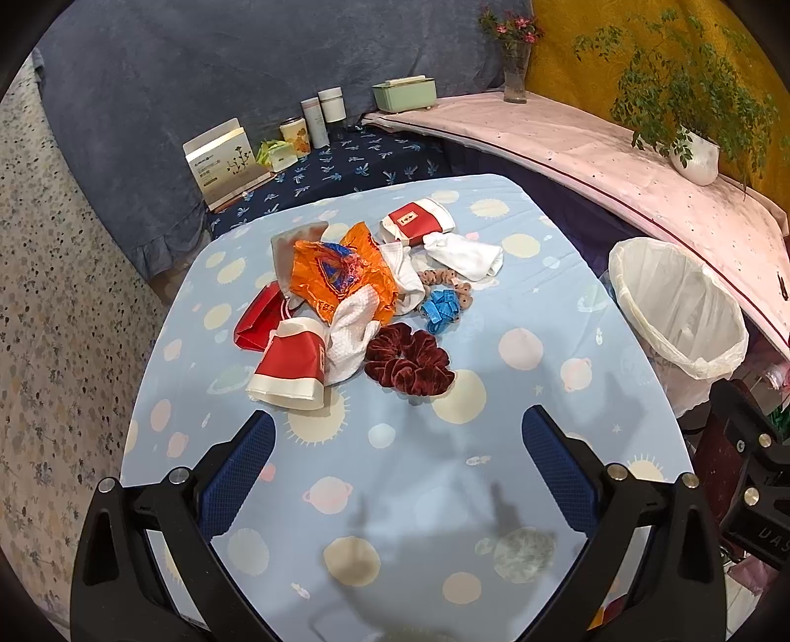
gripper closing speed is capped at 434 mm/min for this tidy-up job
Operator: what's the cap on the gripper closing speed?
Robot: 434 mm/min
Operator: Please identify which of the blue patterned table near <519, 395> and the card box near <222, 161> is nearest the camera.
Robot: blue patterned table
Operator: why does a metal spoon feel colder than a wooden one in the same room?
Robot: metal conducts heat away from your hand faster than wood does.
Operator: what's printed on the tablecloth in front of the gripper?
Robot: planets and other space shapes
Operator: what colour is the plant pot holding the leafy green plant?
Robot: the pot is white.
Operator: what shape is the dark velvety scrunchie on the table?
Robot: a ruffled ring
